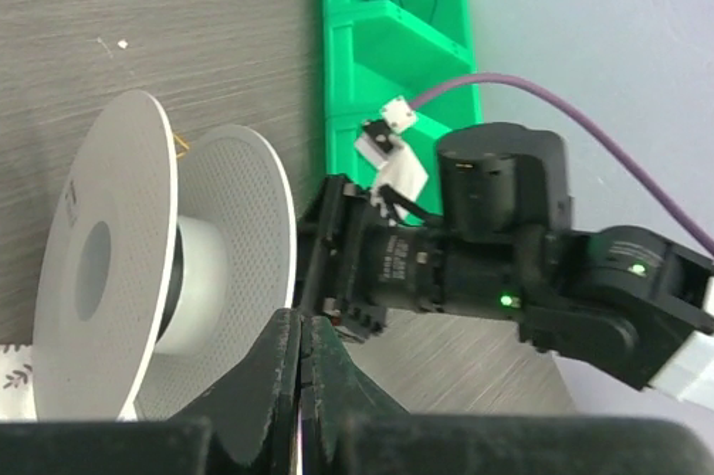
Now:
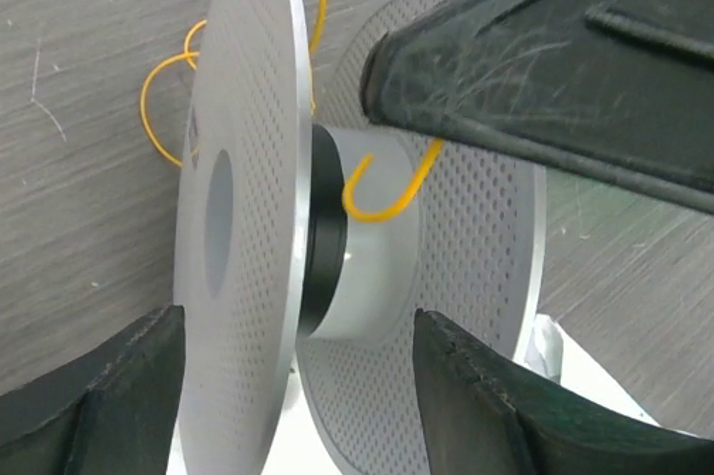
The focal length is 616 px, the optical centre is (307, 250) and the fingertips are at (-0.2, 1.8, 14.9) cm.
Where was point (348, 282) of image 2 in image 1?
[179, 317]
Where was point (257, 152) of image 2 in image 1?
[137, 235]
